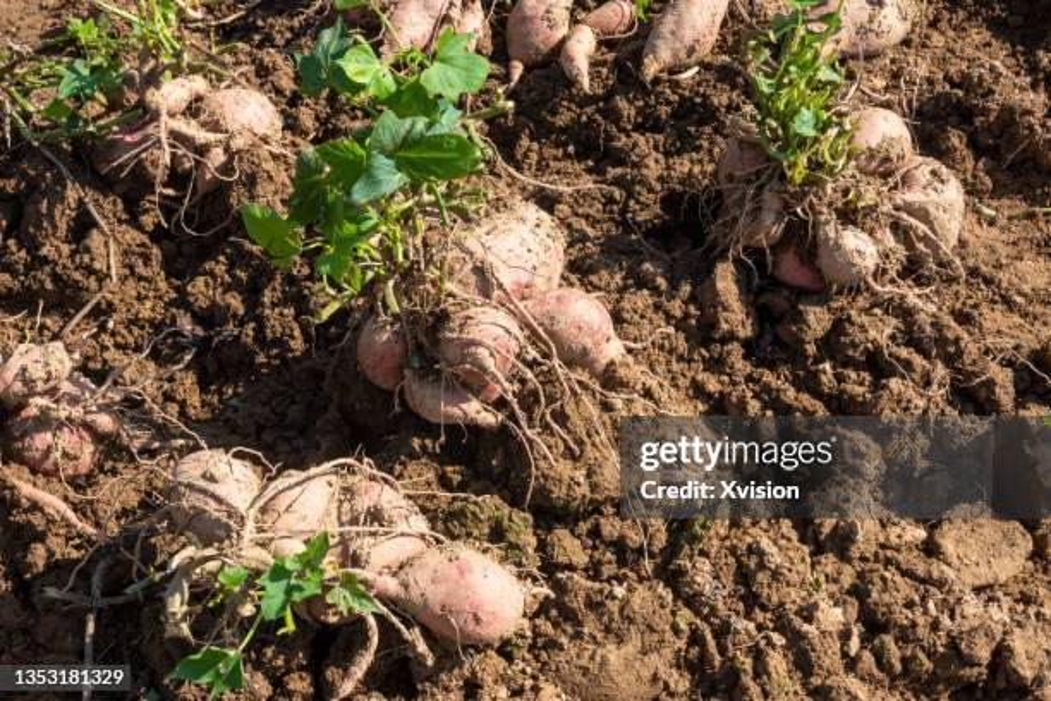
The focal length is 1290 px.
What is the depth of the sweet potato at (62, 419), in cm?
270.7
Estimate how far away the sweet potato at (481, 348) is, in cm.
258.8
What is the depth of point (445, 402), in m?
2.605
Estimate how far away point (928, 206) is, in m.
2.936
